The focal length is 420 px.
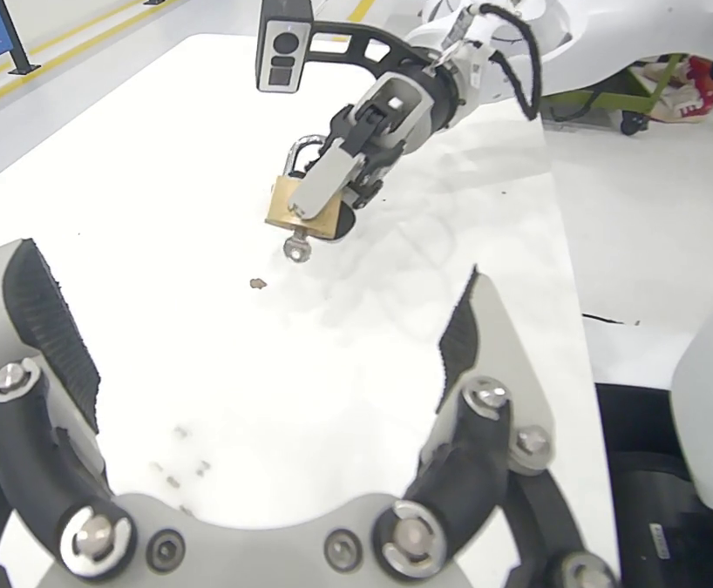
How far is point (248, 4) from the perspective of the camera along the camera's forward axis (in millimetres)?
2861

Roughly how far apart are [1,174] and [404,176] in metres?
0.46

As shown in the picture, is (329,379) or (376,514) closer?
(376,514)

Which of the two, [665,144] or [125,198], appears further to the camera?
[665,144]

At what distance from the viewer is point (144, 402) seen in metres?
0.26

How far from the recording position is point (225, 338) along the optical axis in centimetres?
29.5

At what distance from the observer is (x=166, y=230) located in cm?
36.2

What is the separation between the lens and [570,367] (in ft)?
1.04

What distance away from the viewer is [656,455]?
653 mm

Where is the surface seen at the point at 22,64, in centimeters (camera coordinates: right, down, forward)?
(-180.8, -126.2, 184.2)

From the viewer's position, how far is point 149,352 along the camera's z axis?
27.9cm

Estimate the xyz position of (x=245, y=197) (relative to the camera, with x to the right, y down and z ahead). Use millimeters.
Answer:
(-111, -97, 405)

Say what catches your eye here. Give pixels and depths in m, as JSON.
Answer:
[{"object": "brass lock", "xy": [282, 204], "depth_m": 0.256}]

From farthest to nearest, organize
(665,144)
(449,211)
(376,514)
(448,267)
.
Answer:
(665,144) → (449,211) → (448,267) → (376,514)

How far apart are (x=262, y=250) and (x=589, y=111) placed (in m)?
2.21

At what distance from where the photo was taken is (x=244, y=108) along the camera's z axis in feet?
1.73

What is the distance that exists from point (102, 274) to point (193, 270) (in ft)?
0.26

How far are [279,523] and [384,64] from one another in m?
0.32
